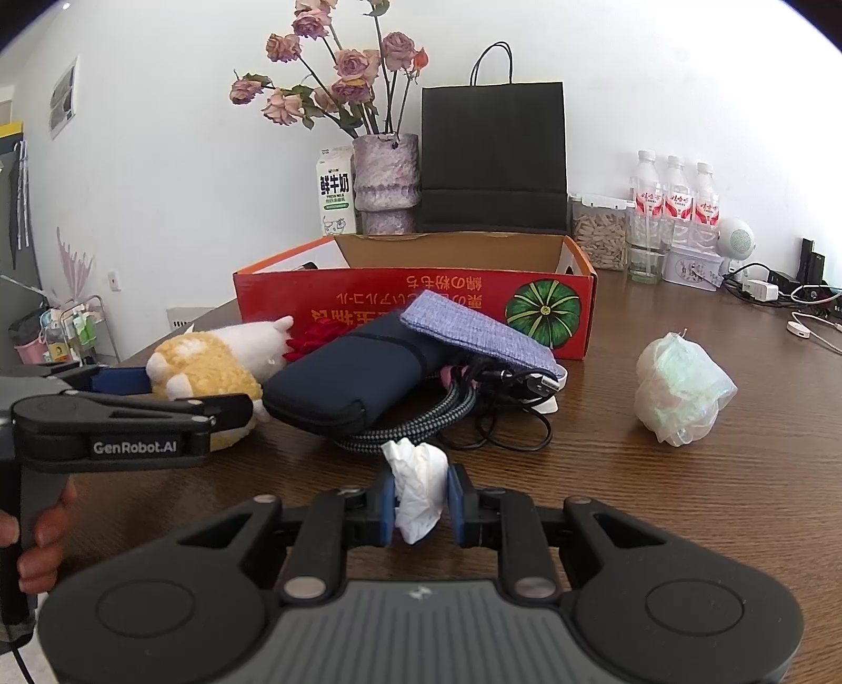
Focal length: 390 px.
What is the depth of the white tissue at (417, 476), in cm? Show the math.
Actual size: about 3.3 cm
Opposite edges: (412, 444), (428, 532)
Size in the image = sqrt((428 - 412)^2 + (532 - 444)^2) = 89 px
Depth = focal length * actual size / size in the image = 390 * 3.3 / 89 = 14.5 cm
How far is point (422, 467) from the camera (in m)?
0.136
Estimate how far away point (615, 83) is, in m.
0.520
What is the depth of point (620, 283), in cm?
53.7
